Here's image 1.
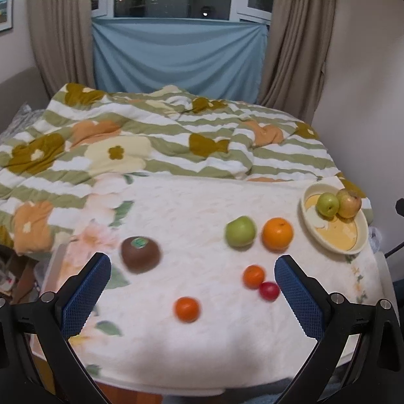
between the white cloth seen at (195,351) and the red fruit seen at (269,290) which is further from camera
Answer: the red fruit
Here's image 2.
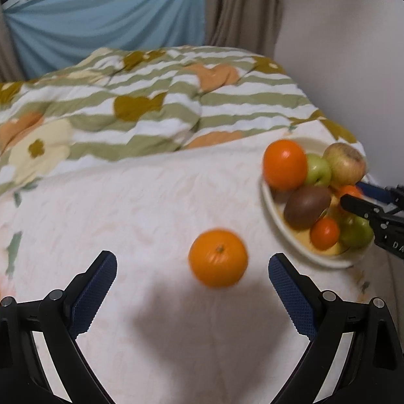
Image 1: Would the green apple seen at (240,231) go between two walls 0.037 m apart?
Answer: nope
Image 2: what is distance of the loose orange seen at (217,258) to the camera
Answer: 0.168 m
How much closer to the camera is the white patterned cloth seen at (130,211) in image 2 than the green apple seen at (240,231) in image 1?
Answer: 0.076 m
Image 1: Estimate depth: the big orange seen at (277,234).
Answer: 0.311 m
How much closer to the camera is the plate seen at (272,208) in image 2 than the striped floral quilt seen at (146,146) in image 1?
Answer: 0.573 m
